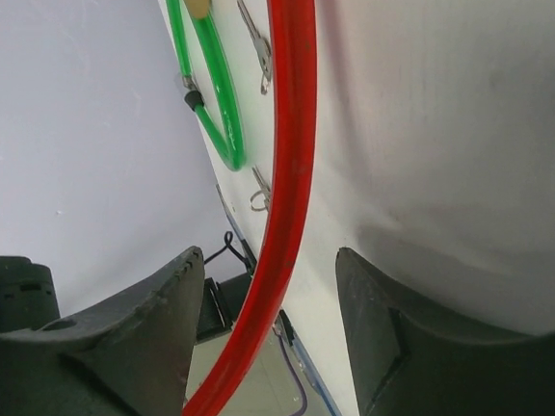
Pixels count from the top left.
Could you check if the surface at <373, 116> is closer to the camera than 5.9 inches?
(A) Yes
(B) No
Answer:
(A)
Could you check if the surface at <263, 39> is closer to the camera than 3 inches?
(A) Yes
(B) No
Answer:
(B)
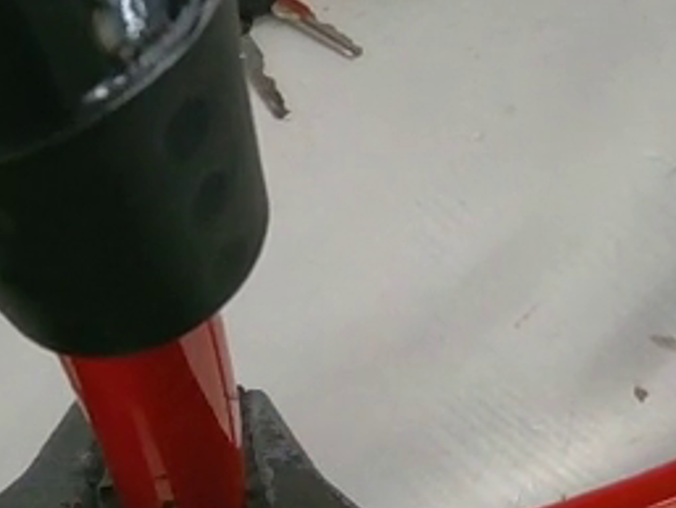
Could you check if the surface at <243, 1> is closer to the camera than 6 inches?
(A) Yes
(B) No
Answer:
(B)
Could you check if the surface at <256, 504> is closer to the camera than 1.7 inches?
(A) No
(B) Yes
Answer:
(A)
